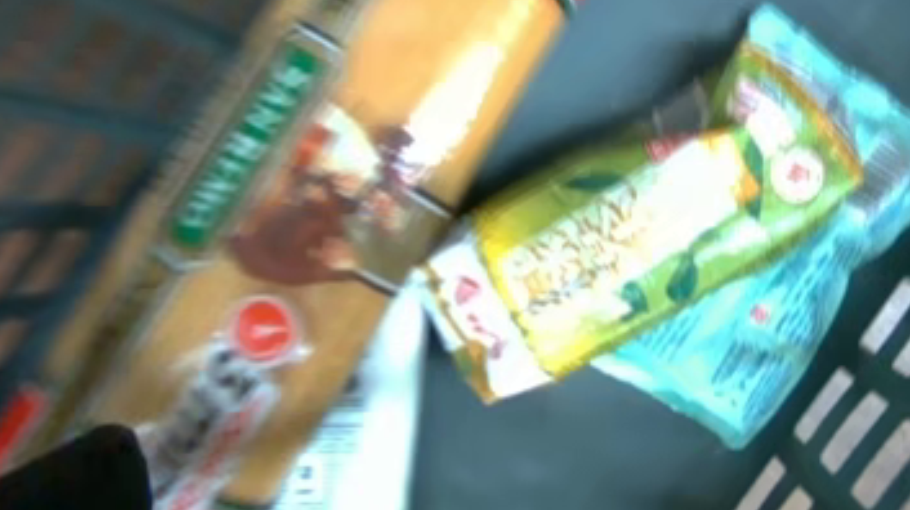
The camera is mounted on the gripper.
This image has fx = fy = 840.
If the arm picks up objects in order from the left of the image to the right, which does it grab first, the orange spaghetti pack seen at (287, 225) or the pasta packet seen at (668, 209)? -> the orange spaghetti pack
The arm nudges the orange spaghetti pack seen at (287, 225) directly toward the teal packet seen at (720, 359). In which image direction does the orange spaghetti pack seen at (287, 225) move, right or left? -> right
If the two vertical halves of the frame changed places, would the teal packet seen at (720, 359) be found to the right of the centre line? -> no
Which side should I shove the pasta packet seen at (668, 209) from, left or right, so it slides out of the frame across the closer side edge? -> left
